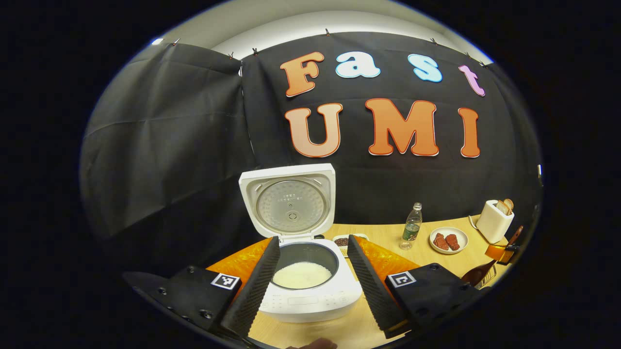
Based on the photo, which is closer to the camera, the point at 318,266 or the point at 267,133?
the point at 318,266

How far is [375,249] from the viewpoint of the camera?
0.109 m

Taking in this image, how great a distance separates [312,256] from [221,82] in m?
1.232

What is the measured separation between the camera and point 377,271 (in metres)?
0.079

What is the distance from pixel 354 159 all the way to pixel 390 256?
0.688 metres

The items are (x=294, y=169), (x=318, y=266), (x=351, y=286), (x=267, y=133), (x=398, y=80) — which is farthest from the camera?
(x=267, y=133)

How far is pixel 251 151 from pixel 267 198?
74.3 cm

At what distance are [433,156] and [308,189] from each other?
63.7 centimetres

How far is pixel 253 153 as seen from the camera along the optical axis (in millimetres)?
1055

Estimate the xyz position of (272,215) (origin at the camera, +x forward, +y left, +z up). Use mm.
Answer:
(442, 113, -132)

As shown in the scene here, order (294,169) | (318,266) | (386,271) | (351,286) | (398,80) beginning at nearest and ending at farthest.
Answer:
(386,271), (351,286), (294,169), (318,266), (398,80)

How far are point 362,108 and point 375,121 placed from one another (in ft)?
0.331

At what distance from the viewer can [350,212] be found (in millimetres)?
808

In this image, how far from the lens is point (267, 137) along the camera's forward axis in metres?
0.986

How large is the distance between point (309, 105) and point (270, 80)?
40.1 centimetres

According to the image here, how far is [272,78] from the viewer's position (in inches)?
33.14

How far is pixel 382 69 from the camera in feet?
1.775

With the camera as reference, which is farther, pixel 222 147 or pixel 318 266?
pixel 222 147

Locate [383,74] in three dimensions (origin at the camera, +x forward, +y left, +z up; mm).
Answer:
(548, -368, 582)

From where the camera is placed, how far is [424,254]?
42.4 centimetres

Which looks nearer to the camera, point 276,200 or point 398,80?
point 276,200

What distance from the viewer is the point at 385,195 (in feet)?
2.321

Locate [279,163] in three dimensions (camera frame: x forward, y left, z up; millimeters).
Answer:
(1011, 205, 103)
